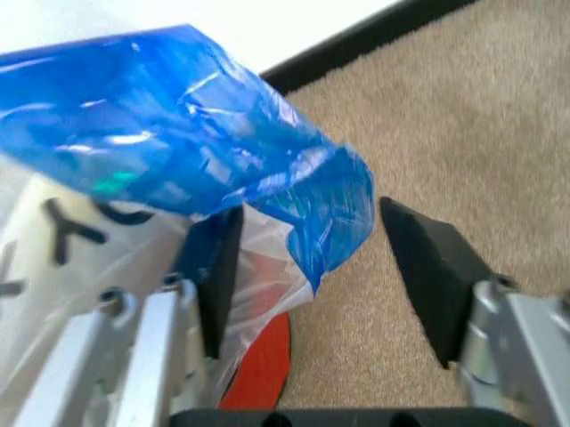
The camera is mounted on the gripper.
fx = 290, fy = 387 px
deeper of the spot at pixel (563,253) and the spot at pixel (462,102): spot at pixel (462,102)
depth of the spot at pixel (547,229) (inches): 13
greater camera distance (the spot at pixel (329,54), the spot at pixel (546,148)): spot at pixel (329,54)
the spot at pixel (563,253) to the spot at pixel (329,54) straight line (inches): 14
